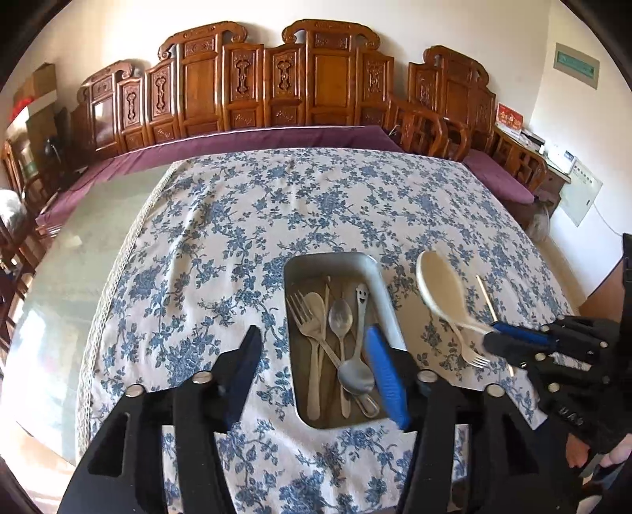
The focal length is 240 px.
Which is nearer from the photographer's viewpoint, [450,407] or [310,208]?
[450,407]

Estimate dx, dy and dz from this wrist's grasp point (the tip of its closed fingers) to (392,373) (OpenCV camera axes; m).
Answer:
(0.030, 0.006, -0.046)

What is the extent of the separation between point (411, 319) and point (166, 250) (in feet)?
1.40

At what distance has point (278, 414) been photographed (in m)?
0.23

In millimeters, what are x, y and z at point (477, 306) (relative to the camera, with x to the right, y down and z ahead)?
(270, 63, 338)

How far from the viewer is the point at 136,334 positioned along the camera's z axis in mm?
275

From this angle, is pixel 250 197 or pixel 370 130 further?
pixel 370 130

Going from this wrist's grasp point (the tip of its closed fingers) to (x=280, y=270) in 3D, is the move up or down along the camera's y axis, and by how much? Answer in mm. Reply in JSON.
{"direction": "up", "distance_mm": 32}

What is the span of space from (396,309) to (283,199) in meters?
0.31

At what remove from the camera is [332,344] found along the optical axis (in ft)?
0.96

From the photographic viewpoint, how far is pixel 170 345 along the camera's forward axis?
27.1 cm

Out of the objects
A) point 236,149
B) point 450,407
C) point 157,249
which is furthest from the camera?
point 236,149

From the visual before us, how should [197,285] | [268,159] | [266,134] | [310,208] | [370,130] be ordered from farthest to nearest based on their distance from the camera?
[370,130] > [266,134] > [268,159] > [310,208] > [197,285]

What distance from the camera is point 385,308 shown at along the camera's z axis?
0.29m

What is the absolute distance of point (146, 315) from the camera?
0.29 metres

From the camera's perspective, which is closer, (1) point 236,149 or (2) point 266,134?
(1) point 236,149

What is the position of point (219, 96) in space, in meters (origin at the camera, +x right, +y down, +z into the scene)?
(-0.518, -0.922, 0.985)

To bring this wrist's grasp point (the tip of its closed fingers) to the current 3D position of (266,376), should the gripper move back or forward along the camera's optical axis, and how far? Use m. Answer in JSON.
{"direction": "forward", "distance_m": 0.133}

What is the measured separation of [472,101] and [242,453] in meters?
1.91

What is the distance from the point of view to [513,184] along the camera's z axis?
927 mm

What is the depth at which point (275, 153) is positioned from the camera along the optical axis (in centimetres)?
63.4

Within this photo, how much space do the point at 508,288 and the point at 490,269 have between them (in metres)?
0.05

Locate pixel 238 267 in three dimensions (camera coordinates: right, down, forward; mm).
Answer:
(-119, -3, 364)

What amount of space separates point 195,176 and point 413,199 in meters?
0.54

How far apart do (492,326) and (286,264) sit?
23.7 centimetres

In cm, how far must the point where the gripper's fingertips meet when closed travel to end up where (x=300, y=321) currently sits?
17.0

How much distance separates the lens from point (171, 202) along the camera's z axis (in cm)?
47.5
